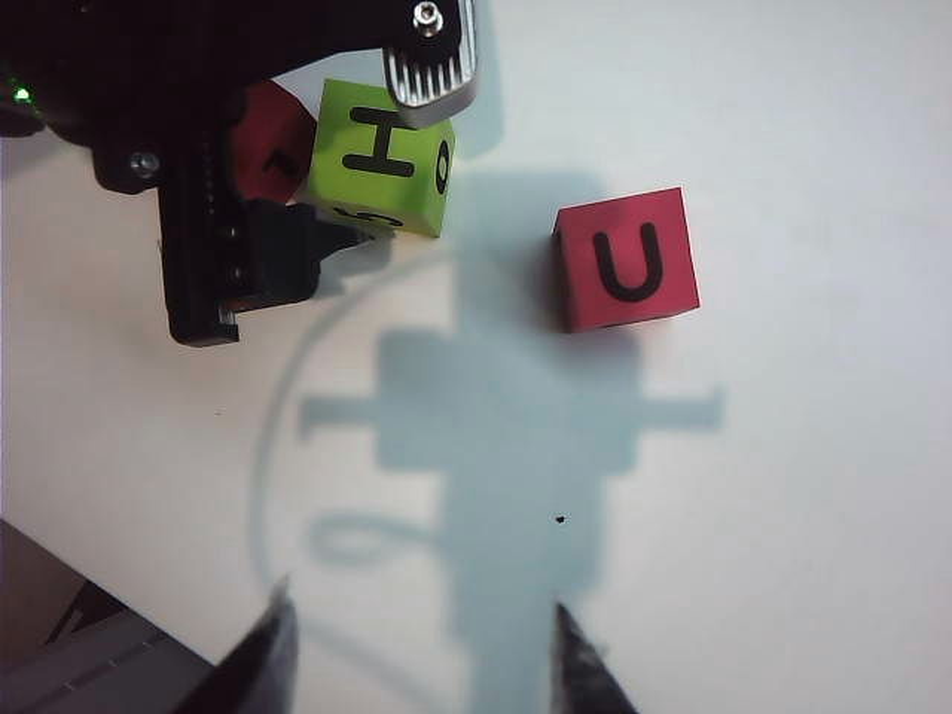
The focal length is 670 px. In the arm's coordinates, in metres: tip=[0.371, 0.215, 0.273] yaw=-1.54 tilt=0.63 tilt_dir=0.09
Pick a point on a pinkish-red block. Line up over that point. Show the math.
Pinkish-red block: pixel (622, 252)
Where the gripper would land: (492, 466)
Gap right in the image ~ 0.054 m
Gap up in the image ~ 0.094 m
Image right, in the arm's axes = (cos(yaw), sin(yaw)) = (cos(-1.54), sin(-1.54)) = (0.031, -1.000)
Image up, in the arm's axes = (-sin(yaw), cos(yaw)) = (1.000, 0.031)
Move = gap right * image right + gap up * image up = 0.054 * (0.031, -1.000) + 0.094 * (1.000, 0.031) = (0.096, -0.051) m
New position = tip + move = (0.371, 0.215) + (0.096, -0.051) = (0.467, 0.164) m
Length of the move = sqrt(0.096**2 + (-0.051)**2) = 0.109 m
Lined up already (within 0.02 m)? 0.109 >= 0.02, so no
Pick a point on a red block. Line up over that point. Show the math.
Red block: pixel (272, 140)
Where the gripper would land: (492, 466)
Gap right in the image ~ -0.095 m
Gap up in the image ~ 0.141 m
Image right, in the arm's axes = (cos(yaw), sin(yaw)) = (cos(-1.54), sin(-1.54)) = (0.031, -1.000)
Image up, in the arm's axes = (-sin(yaw), cos(yaw)) = (1.000, 0.031)
Move = gap right * image right + gap up * image up = -0.095 * (0.031, -1.000) + 0.141 * (1.000, 0.031) = (0.138, 0.099) m
New position = tip + move = (0.371, 0.215) + (0.138, 0.099) = (0.509, 0.314) m
Length of the move = sqrt(0.138**2 + 0.099**2) = 0.170 m
Lined up already (within 0.02 m)? 0.170 >= 0.02, so no
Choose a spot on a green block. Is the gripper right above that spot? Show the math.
Green block: pixel (378, 170)
Where the gripper would land: (492, 466)
Gap right in the image ~ -0.048 m
Gap up in the image ~ 0.128 m
Image right, in the arm's axes = (cos(yaw), sin(yaw)) = (cos(-1.54), sin(-1.54)) = (0.031, -1.000)
Image up, in the arm's axes = (-sin(yaw), cos(yaw)) = (1.000, 0.031)
Move = gap right * image right + gap up * image up = -0.048 * (0.031, -1.000) + 0.128 * (1.000, 0.031) = (0.127, 0.052) m
New position = tip + move = (0.371, 0.215) + (0.127, 0.052) = (0.498, 0.267) m
Length of the move = sqrt(0.127**2 + 0.052**2) = 0.137 m
Lined up (within 0.02 m)? 0.137 >= 0.02, so no
